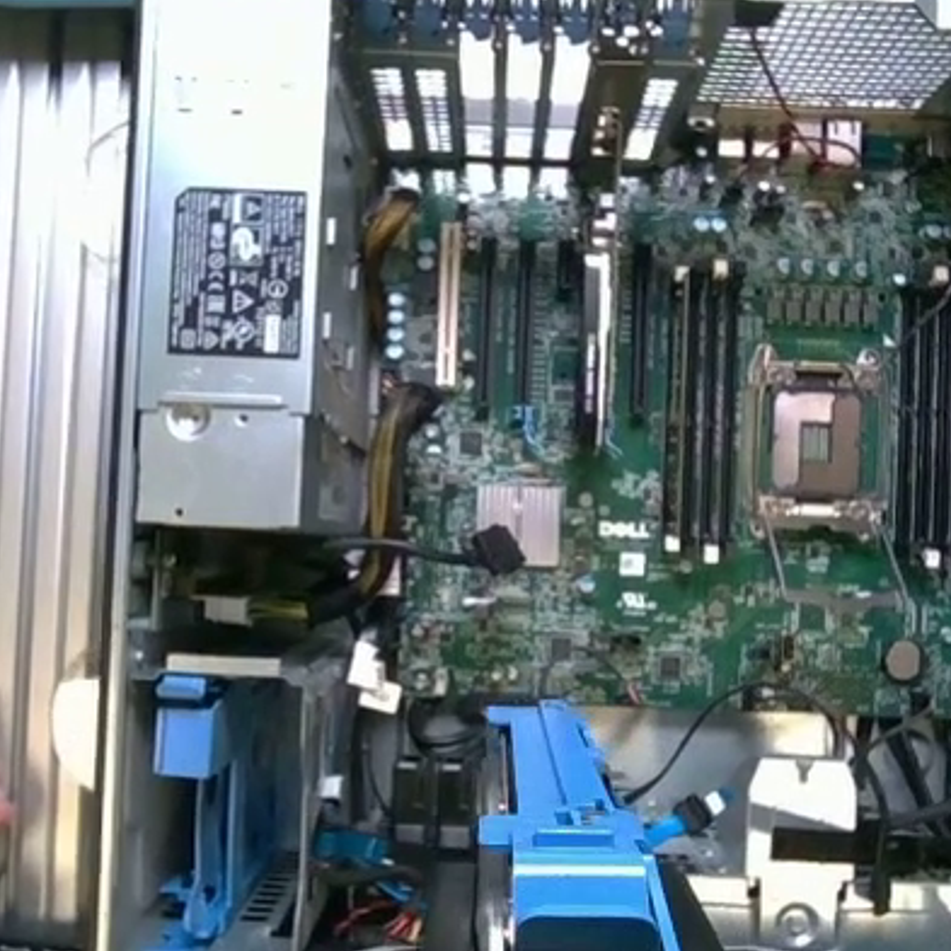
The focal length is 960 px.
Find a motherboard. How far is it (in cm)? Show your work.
Pixel: (712, 381)
Opposite edges: (686, 168), (686, 705)
Size in the image = 705 - 168 = 537 px
Actual size ≈ 28.8 cm
Distance from the camera = focal length · actual size / size in the image = 960 · 28.8 / 537 = 51.5 cm
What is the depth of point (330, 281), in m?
0.386
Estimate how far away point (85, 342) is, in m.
0.537
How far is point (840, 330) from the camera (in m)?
0.507
